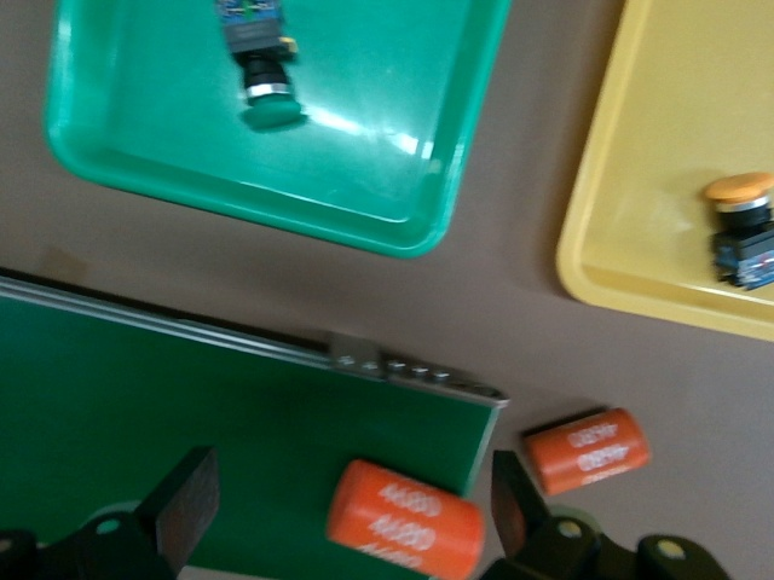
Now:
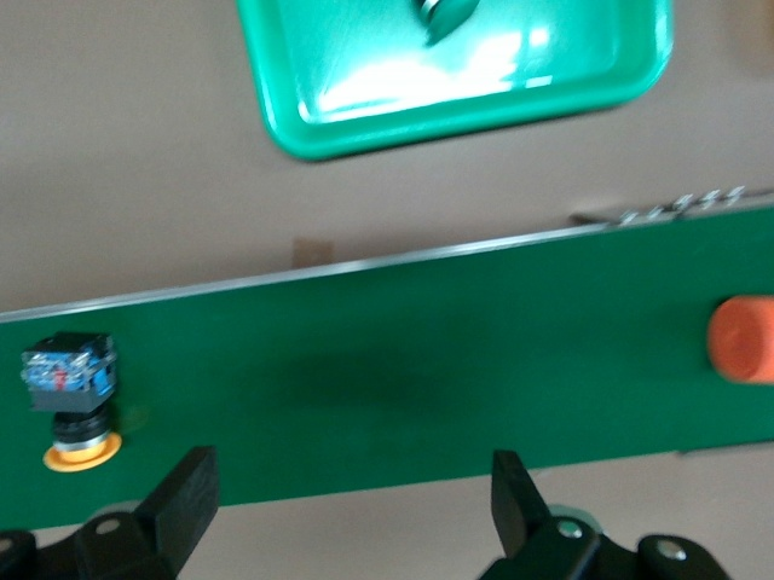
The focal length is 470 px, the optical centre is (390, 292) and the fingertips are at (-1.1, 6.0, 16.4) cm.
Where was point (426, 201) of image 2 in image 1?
[194, 265]
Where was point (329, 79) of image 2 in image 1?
[139, 113]
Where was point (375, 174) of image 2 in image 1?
[152, 220]
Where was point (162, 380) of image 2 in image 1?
out of view
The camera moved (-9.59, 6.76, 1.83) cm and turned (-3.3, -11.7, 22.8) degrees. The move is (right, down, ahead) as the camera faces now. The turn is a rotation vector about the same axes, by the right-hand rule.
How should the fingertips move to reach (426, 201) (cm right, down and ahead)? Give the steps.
In image 1: (194, 265)
Lens distortion: small
Corrected for the turn = (194, 265) rotated by (3.3, 11.7, -22.8) degrees = (296, 296)
Disparity in x = 296 − 426 = -130 px
Pixels from centre = 296 − 390 = -94 px
Depth = (focal length × move right − pixels from centre × move ahead) / disparity = (470 × (-9.59) − (-94) × 1.83) / (-130) = (-4507.3 − (-172.02)) / (-130) = -4335.28 / (-130) = 33.3 cm
Right of the camera = (x − centre x) × depth / focal length = (426 − 390) × 33.3 / 470 = 2.6 cm
Down from the camera = (y − centre y) × depth / focal length = (201 − 292) × 33.3 / 470 = -6.4 cm
From the fingertips = (right, down, depth) − fingertips = (2.6, -6.4, 33.3) − (-1.1, 6.0, 16.4) = (3.7, -12.4, 16.9) cm
Between the fingers? no
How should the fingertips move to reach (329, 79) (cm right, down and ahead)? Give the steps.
In image 1: (139, 113)
Lens distortion: small
Corrected for the turn = (139, 113) rotated by (3.3, 11.7, -22.8) degrees = (197, 186)
Disparity in x = 197 − 329 = -132 px
Pixels from centre = 197 − 390 = -193 px
Depth = (focal length × move right − pixels from centre × move ahead) / disparity = (470 × (-9.59) − (-193) × 1.83) / (-132) = (-4507.3 − (-353.19)) / (-132) = -4154.11 / (-132) = 31.5 cm
Right of the camera = (x − centre x) × depth / focal length = (329 − 390) × 31.5 / 470 = -4.1 cm
Down from the camera = (y − centre y) × depth / focal length = (79 − 292) × 31.5 / 470 = -14.3 cm
From the fingertips = (right, down, depth) − fingertips = (-4.1, -14.3, 31.5) − (-1.1, 6.0, 16.4) = (-3.0, -20.3, 15.1) cm
Between the fingers? no
